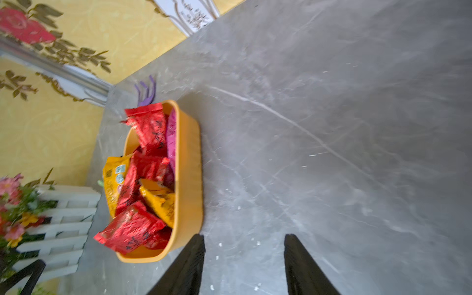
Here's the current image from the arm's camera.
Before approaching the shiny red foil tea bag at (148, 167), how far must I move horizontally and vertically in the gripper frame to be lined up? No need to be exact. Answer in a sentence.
The gripper should go 15 centimeters to the left and 5 centimeters down.

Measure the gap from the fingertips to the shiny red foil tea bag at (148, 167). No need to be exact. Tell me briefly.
22 centimeters, roughly.

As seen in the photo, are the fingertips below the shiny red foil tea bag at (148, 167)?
Yes.

